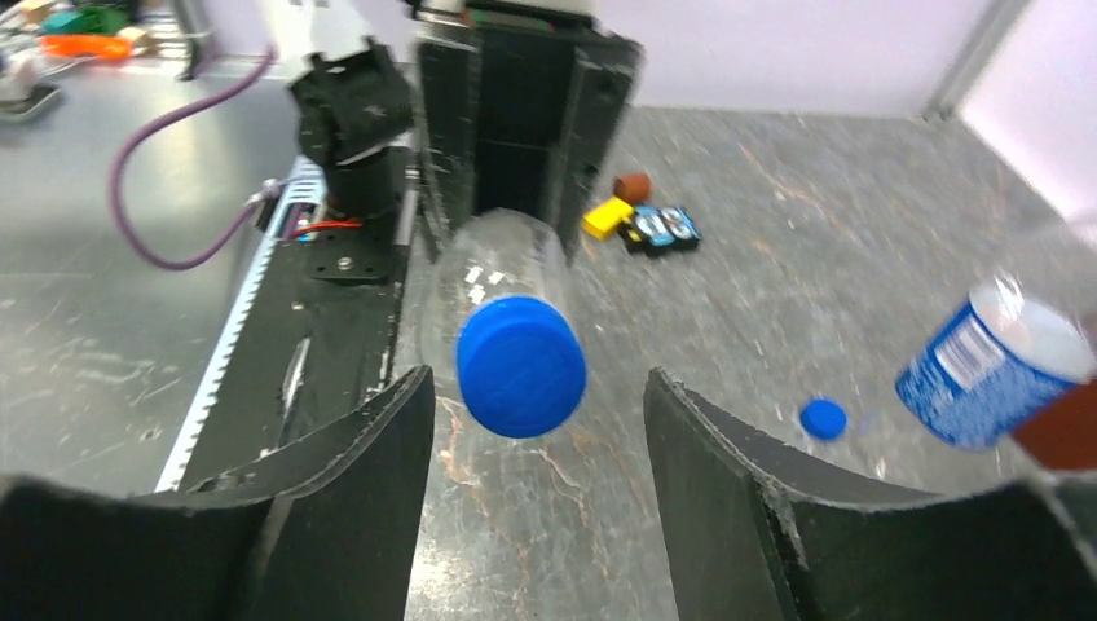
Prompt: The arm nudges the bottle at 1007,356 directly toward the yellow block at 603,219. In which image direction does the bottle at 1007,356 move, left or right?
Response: left

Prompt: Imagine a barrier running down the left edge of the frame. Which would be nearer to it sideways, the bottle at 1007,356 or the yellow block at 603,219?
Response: the yellow block

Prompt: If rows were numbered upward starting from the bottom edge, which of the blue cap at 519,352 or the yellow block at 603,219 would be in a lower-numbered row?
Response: the blue cap

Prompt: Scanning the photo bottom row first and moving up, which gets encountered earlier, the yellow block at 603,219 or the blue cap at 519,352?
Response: the blue cap

